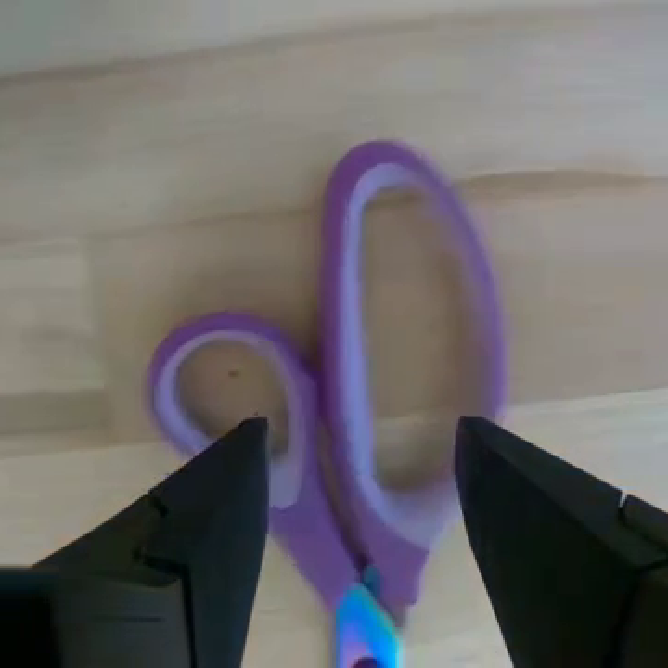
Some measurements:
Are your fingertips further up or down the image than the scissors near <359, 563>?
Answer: The fingertips are further up in the image.
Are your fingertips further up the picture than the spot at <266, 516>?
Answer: Yes.
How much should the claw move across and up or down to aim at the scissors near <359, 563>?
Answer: 0.2 inches to the right and 1.6 inches down in the tool frame.
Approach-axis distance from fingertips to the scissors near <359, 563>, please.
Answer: Approximately 0.7 inches.
